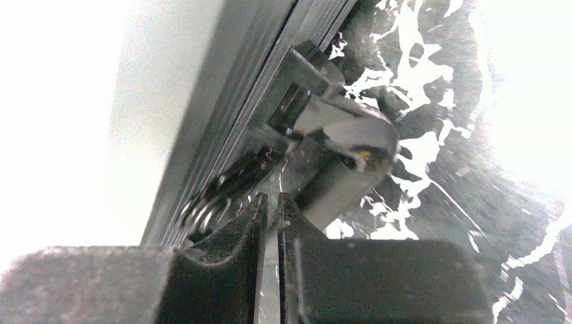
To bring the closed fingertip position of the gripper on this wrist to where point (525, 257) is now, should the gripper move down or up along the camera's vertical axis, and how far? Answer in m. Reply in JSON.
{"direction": "down", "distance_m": 0.024}

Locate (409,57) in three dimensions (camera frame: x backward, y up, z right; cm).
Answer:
(-11.8, 4.4, 5.0)

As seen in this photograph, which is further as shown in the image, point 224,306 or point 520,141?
point 520,141

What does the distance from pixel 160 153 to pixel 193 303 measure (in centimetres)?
3.8

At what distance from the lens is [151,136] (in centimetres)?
7.0

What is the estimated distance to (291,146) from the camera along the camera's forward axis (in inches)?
4.26

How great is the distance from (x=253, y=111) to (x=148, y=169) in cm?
3.9

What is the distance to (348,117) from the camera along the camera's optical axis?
0.105 metres

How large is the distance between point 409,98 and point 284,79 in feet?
0.205

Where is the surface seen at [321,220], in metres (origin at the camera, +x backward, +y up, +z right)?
(-0.148, -0.028, 0.018)

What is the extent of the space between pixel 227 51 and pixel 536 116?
0.115 meters

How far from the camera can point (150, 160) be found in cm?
7.6

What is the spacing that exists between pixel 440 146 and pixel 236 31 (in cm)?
10.6

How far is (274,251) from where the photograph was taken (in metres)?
0.168

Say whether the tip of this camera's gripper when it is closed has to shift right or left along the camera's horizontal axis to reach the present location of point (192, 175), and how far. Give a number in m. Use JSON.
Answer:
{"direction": "left", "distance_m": 0.023}

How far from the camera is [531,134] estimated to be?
11.0 centimetres

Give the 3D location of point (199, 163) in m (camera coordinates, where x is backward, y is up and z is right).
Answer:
(-0.094, 0.001, -0.028)

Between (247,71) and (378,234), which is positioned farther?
(378,234)

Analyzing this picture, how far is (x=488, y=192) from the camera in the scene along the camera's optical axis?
12.6 cm

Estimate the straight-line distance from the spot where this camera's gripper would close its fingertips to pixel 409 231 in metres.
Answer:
0.074

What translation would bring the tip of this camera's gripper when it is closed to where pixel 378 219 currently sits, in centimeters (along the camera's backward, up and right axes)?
(-0.9, -1.2, 5.8)

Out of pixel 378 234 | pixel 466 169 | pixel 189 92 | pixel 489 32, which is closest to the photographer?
pixel 189 92

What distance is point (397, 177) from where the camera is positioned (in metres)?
0.142

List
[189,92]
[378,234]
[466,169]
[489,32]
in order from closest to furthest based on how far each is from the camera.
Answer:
[189,92] < [489,32] < [466,169] < [378,234]

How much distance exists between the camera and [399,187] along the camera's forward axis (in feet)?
0.473

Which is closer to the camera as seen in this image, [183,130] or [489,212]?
[183,130]

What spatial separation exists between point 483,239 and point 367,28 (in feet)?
0.359
